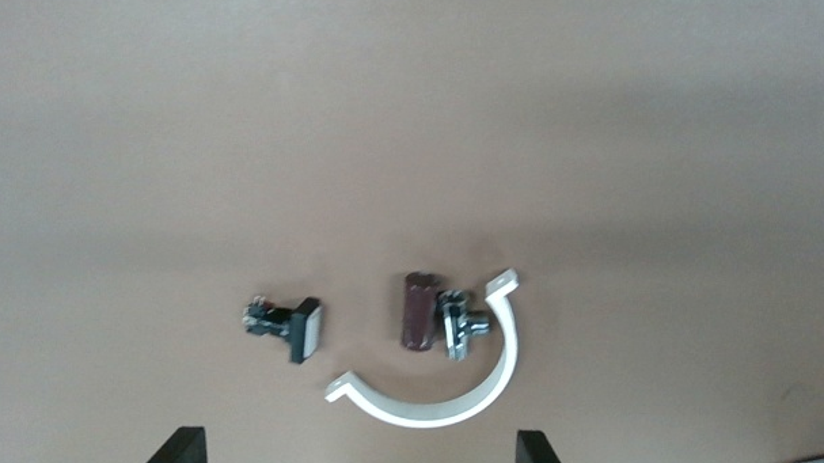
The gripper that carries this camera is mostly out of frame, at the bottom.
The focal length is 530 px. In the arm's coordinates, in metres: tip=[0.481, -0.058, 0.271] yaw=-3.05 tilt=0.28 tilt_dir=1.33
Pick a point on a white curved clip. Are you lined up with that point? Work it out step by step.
White curved clip: at (399, 413)
Where the gripper would land: (411, 218)
Offset right in the image ≈ -0.012 m
Offset up in the image ≈ -0.181 m
Image right, in the arm's axes = (cos(yaw), sin(yaw)) = (cos(-3.05), sin(-3.05)) = (-0.996, -0.091)
Image up, in the arm's axes = (-sin(yaw), cos(yaw)) = (0.091, -0.996)
Move = offset right * image right + offset up * image up = -0.012 * (-0.996, -0.091) + (-0.181) * (0.091, -0.996) = (-0.005, 0.181) m
Goal = tip + move = (0.481, -0.058) + (-0.005, 0.181) = (0.476, 0.123) m
Length of the move = sqrt((-0.005)^2 + 0.181^2) = 0.181 m
Lined up (within 0.02 m)? 0.181 >= 0.02, so no
